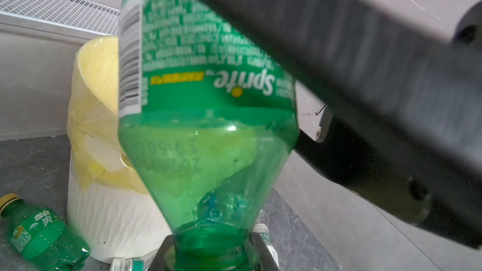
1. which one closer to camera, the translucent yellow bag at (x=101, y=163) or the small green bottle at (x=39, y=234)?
Pretty sure it's the translucent yellow bag.
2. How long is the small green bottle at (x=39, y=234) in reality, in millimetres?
My estimate is 161 mm.
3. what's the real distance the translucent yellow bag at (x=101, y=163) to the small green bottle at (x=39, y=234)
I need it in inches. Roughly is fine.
Estimated: 7 in.
